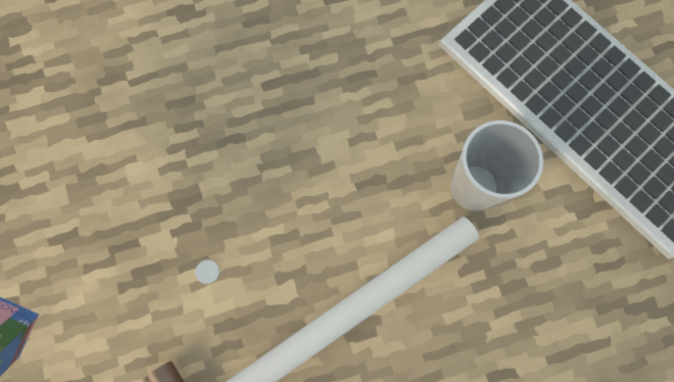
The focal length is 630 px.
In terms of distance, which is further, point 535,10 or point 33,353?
point 535,10

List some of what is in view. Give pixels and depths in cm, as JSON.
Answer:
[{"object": "coin", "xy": [207, 272], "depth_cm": 59.0}, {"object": "cup", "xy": [496, 165], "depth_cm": 59.8}, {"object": "keyboard", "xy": [599, 109], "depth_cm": 62.4}]

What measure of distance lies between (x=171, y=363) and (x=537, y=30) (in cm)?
47.4

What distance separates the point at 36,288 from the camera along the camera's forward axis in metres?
0.585

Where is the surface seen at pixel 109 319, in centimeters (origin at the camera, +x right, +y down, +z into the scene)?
(-20.9, 11.8, 58.0)

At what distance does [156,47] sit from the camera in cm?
64.4

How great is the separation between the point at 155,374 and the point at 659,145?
20.11 inches

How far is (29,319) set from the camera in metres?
0.444

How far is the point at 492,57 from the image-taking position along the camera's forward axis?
63.1cm

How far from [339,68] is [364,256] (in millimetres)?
192

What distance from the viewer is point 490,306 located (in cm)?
59.0

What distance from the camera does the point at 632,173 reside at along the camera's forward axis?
606 millimetres

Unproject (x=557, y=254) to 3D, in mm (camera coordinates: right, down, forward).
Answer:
(208, 60, 603)

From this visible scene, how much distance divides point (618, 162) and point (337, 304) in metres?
0.299

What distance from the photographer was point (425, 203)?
0.612 m

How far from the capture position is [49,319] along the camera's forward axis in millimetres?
578

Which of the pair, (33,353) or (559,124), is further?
(559,124)
